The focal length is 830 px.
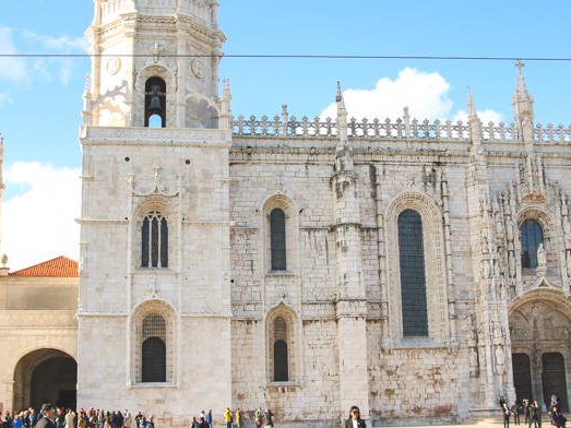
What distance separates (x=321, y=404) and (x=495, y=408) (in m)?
7.50

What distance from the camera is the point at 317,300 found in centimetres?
3700

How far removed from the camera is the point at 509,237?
38.9 metres

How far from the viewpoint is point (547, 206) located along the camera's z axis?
3975 centimetres

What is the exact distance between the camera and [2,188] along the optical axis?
45.5m

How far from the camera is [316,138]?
38992mm

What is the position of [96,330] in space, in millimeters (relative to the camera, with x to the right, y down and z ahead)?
(-7883, 4848, 34355)

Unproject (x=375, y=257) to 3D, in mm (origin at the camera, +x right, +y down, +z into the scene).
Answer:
(4064, 1961, 37852)

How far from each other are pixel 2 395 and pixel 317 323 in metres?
14.3

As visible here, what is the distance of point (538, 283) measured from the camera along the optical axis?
126ft

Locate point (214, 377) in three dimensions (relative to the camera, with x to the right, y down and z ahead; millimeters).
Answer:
(-2983, 6843, 34684)

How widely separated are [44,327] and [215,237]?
887 cm

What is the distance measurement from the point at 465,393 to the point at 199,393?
12005 millimetres

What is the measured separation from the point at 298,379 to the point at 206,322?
489 cm

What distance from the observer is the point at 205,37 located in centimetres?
3981

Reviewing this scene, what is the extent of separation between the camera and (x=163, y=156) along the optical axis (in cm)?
3651

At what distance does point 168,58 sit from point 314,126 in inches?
298

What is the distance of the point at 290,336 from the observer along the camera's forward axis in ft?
122
